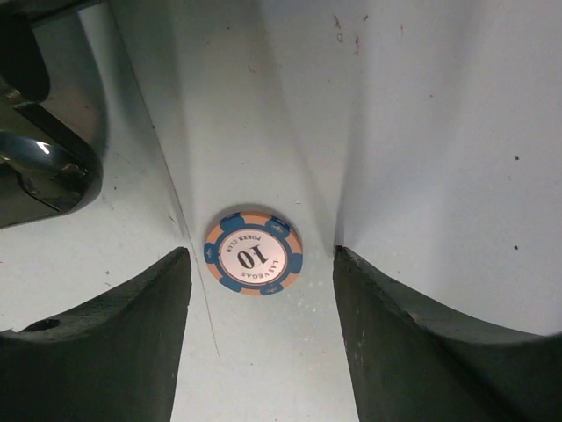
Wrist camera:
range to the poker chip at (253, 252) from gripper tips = 0.5 cm
